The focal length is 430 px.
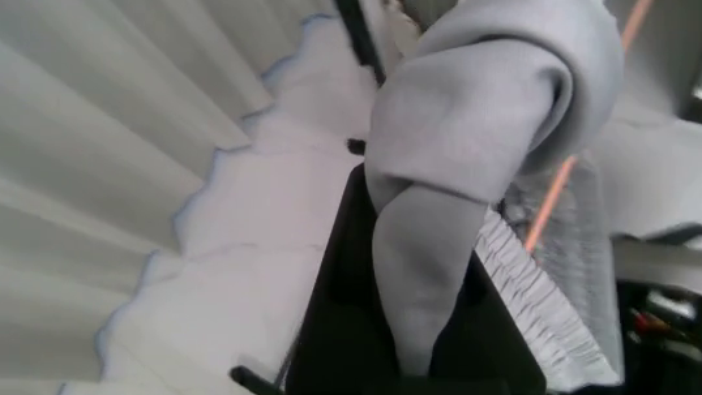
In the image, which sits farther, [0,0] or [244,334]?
[244,334]

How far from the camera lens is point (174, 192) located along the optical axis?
1354mm

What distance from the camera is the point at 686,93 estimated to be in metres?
1.099

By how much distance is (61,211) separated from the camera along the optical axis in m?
1.037

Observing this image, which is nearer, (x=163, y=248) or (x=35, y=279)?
(x=35, y=279)

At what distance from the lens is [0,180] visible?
89.8cm

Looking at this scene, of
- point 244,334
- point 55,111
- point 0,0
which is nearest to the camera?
point 0,0

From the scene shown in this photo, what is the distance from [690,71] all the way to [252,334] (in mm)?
1383

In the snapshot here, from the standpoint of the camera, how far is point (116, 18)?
96.5 centimetres

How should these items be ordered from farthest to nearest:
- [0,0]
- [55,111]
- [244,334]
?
1. [244,334]
2. [55,111]
3. [0,0]

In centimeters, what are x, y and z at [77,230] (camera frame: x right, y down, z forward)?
(-72.3, 8.6, 111.8)

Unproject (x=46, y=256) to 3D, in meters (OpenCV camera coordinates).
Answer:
(-0.772, 0.149, 1.071)

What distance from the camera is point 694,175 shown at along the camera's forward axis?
1016mm

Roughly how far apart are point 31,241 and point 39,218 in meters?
0.061

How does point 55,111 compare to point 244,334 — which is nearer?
point 55,111

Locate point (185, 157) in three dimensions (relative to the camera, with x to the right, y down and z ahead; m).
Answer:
(-0.514, -0.127, 1.318)

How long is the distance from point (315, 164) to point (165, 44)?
0.536 m

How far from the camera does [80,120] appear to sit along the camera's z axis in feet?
3.342

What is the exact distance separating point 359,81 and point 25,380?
1.252m

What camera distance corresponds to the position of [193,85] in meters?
1.172

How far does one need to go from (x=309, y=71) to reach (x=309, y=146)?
0.328 metres

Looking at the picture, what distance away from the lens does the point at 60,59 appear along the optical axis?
925 millimetres

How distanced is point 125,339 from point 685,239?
4.837ft
